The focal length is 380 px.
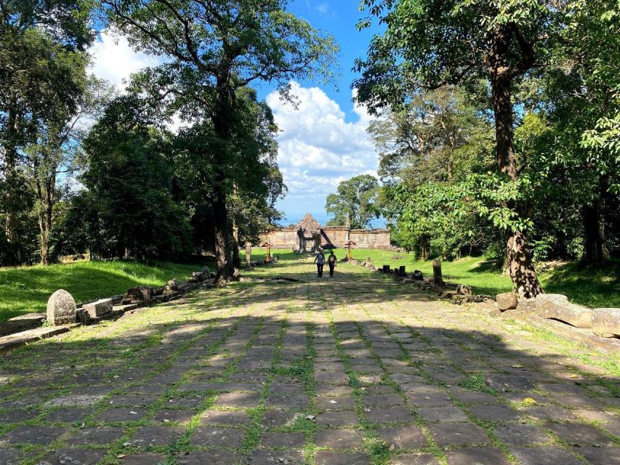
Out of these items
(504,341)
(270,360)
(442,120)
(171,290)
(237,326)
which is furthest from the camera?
(442,120)

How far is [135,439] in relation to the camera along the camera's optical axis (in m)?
2.87

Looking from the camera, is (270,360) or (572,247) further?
(572,247)

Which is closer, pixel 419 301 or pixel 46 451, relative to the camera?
pixel 46 451

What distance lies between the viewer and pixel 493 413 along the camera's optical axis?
3330 millimetres

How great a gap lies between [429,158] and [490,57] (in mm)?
15946

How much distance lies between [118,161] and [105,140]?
13.8 feet

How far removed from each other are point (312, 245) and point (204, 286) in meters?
32.1

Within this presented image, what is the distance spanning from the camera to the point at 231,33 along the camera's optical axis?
1288cm

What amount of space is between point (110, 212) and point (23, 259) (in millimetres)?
6664

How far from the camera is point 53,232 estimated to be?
61.8ft

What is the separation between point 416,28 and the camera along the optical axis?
8367mm

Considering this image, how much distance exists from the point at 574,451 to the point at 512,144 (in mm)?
7258

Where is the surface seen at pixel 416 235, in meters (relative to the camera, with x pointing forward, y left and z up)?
(25.81, -7.15, -0.22)

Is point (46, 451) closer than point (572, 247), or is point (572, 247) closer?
point (46, 451)

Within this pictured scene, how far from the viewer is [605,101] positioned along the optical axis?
7.51 m

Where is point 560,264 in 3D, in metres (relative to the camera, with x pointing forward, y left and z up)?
(16.86, -11.01, -1.42)

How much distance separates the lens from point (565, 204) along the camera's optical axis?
14.8m

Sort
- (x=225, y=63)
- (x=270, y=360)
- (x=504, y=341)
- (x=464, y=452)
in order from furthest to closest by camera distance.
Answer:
(x=225, y=63) > (x=504, y=341) > (x=270, y=360) > (x=464, y=452)

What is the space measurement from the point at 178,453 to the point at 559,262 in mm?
19008

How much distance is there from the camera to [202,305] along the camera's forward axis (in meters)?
10.2

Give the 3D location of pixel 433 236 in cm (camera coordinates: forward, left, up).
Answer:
(2464, -795, -26)

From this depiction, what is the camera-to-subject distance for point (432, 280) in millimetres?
13141
